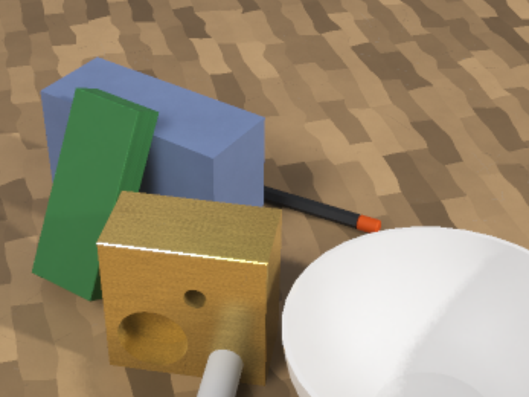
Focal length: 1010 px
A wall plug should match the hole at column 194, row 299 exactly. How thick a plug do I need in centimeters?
1.3
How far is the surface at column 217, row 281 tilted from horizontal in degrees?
90
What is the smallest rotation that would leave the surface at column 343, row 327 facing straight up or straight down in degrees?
53
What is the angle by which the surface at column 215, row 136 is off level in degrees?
0
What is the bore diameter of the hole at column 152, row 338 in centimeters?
4.1
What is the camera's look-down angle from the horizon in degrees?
36
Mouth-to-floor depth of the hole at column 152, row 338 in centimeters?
1.7
